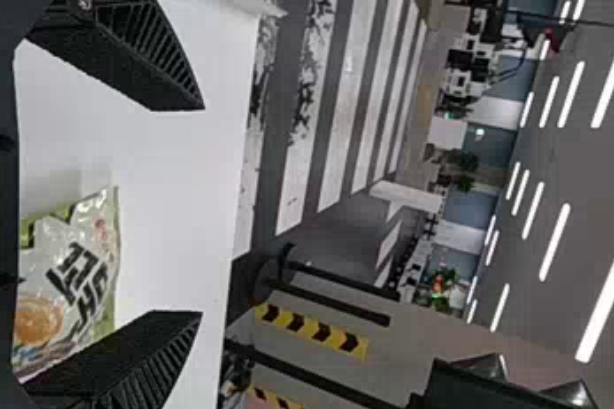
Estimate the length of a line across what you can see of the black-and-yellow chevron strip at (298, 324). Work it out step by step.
True size ≈ 78.7 cm
Edges: (255, 308), (366, 350)
Apparent size = √((366 − 255)² + (350 − 308)²) = 119 px
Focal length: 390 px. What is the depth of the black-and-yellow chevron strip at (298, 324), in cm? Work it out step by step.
Depth = focal length × true size / apparent size = 390 × 78.7 / 119 = 257.9 cm
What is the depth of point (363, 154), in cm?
420.8
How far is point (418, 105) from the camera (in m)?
6.653
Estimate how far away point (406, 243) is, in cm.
1125.0
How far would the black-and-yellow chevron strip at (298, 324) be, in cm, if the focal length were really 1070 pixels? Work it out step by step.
Depth = focal length × true size / apparent size = 1070 × 78.7 / 119 = 707.6 cm
